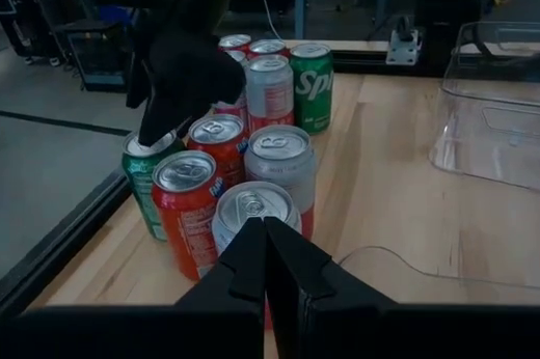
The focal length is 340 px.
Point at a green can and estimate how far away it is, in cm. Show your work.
Pixel: (312, 63)
Edges: (312, 43), (312, 133)
Apparent span = 133 - 43 = 90 px
Real span: about 12.8 cm
Depth = focal length * real span / apparent span = 340 * 12.8 / 90 = 48.4 cm
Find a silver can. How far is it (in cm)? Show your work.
Pixel: (257, 199)
Edges: (211, 224), (291, 201)
Apparent span = sqrt((291 - 211)^2 + (224 - 201)^2) = 83 px
Real span: about 6.0 cm
Depth = focal length * real span / apparent span = 340 * 6.0 / 83 = 24.6 cm
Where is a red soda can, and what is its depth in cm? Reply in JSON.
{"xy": [217, 137], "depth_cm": 32.0}
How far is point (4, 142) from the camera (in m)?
2.48
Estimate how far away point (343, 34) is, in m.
3.01
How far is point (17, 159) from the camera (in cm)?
227.1
